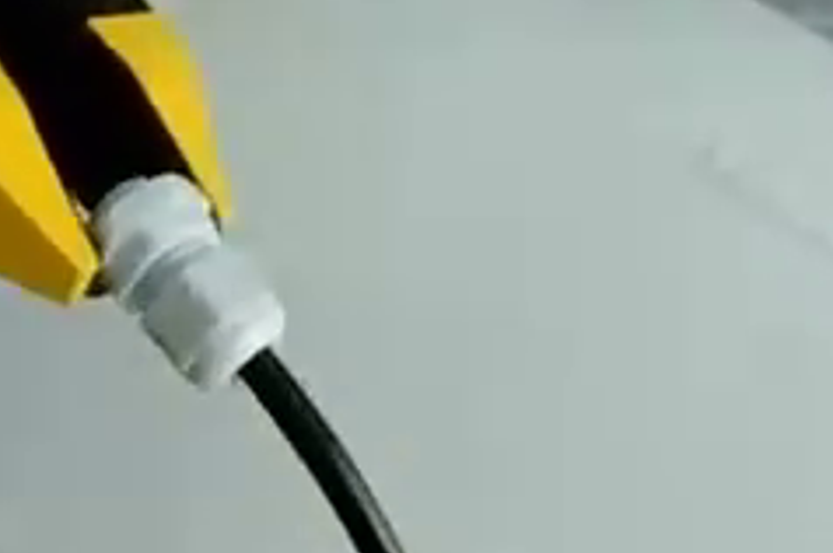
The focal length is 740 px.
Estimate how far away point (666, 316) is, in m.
0.400
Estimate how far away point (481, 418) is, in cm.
32.9
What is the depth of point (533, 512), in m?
0.292
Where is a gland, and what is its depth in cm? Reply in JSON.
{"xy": [187, 274], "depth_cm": 10.4}
